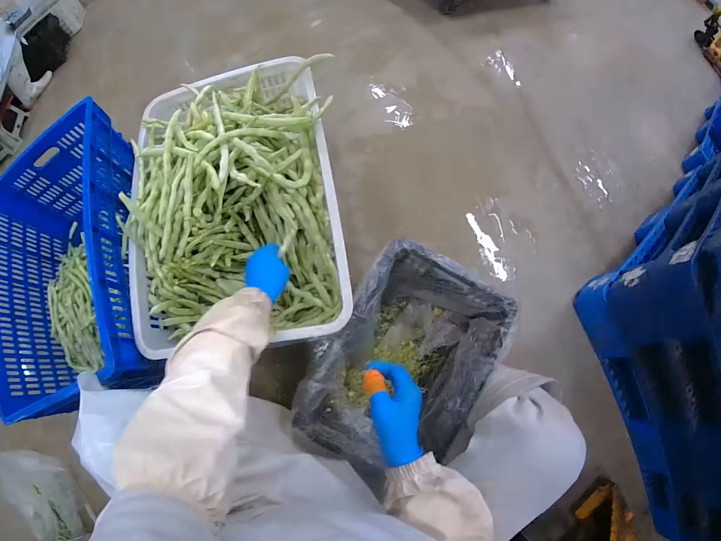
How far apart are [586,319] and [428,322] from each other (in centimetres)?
40.8

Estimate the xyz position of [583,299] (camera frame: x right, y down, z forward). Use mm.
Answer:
(543, 62, 702)

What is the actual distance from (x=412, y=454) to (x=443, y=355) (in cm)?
41.9

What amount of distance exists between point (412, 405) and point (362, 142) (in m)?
0.688

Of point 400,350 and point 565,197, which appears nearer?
point 400,350

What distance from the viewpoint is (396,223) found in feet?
2.678

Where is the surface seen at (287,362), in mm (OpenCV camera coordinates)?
(-168, 211, 753)

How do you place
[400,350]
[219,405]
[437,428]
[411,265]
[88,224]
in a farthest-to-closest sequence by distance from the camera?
[400,350] > [411,265] > [437,428] > [88,224] > [219,405]

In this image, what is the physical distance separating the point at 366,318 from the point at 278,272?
17.8 centimetres

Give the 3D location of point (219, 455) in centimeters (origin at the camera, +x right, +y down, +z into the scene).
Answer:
(-12.6, 16.3, 25.4)

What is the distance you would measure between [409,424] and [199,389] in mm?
240

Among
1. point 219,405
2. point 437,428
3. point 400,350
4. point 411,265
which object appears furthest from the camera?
point 400,350

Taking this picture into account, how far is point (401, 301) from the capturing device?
0.775 meters

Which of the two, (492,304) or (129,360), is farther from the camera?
(492,304)

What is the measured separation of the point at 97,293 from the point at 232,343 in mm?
273

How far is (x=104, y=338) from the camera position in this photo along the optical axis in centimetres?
41.0

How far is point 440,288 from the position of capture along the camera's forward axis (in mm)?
655

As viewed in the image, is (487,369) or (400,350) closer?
(487,369)

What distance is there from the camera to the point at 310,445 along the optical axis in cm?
56.9

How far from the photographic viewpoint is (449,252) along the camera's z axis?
810 millimetres

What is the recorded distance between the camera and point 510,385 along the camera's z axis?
48.6cm

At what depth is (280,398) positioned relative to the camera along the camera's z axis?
746 millimetres

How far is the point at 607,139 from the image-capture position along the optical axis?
2.685 feet
